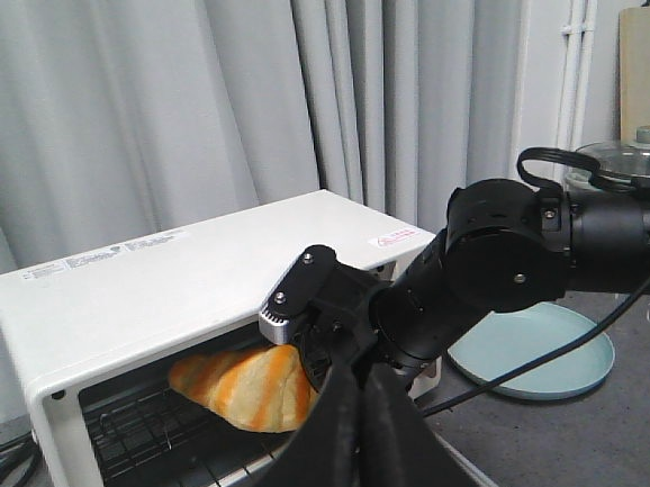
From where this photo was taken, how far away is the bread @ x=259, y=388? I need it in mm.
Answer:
about 458 millimeters
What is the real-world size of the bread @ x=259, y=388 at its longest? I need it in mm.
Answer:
about 109 millimeters
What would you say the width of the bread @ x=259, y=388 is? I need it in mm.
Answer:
about 70 millimeters
